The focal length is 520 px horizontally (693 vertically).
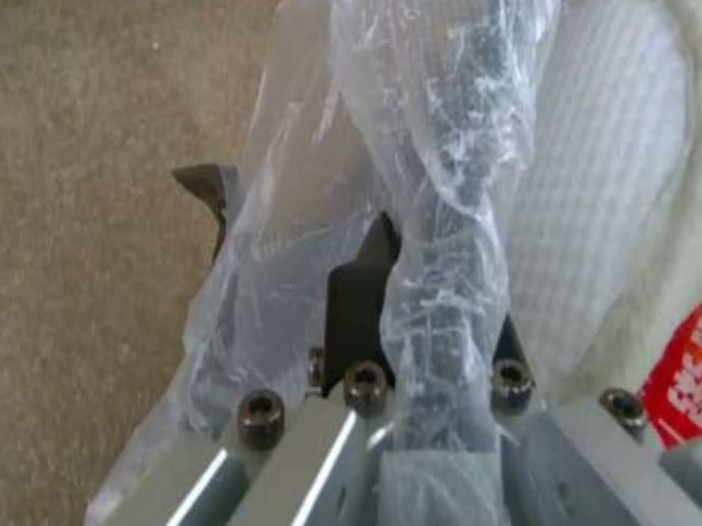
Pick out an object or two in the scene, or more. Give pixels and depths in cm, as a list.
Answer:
- slipper (613, 226): 13.6 cm

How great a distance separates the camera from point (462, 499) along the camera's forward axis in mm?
85

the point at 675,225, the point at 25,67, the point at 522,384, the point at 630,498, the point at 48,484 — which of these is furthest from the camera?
the point at 25,67

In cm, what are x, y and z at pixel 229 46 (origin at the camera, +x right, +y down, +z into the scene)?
(-11.9, -16.1, 51.7)

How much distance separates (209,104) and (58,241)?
16.0 cm

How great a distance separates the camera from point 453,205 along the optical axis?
4.12 inches

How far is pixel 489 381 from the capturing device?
0.327ft

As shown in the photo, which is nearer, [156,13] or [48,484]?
[48,484]

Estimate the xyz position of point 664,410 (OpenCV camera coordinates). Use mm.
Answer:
(95, 33, 158)

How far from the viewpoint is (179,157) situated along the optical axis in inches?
17.80

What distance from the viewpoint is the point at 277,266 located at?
14.5cm

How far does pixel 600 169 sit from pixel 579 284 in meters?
0.023

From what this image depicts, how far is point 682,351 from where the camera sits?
0.154 m

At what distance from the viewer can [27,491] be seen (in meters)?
0.328

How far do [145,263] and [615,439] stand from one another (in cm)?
38.3

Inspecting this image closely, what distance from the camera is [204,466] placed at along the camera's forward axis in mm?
83

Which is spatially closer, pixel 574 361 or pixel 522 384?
pixel 522 384

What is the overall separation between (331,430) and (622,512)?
4.4cm
